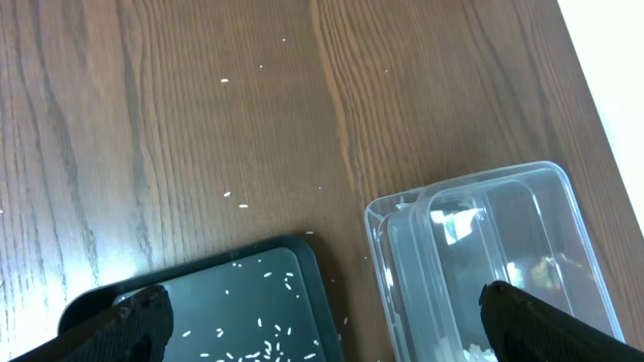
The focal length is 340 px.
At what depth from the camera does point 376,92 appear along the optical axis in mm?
365

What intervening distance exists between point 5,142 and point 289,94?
24.9 centimetres

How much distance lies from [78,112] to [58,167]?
0.05m

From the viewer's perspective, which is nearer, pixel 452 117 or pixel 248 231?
pixel 248 231

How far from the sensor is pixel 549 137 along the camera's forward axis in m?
0.40

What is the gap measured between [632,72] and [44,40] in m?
0.62

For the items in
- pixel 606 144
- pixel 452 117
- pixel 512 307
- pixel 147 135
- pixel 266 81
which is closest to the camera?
pixel 512 307

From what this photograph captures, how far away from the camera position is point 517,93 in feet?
1.33

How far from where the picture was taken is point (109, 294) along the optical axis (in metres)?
0.27

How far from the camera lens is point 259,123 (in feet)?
1.09

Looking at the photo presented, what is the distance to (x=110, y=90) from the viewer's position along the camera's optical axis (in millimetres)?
308

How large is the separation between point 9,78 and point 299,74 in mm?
258

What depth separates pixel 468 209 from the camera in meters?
0.35

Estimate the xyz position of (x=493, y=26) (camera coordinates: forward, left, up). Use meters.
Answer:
(0.419, -0.217, 0.195)

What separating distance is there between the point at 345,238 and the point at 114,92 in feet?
0.84

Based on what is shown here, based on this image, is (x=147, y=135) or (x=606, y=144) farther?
(x=606, y=144)

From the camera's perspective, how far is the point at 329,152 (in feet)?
1.12

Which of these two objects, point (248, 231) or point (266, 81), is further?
point (266, 81)

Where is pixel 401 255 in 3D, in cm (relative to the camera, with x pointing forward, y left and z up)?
(32.9, -7.9, -7.3)

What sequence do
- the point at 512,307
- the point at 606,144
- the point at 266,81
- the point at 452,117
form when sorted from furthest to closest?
the point at 606,144 > the point at 452,117 > the point at 266,81 > the point at 512,307

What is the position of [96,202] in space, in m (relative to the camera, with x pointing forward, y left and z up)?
(0.287, 0.194, -0.019)

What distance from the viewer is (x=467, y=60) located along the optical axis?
0.40 meters

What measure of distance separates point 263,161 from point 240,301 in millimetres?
129
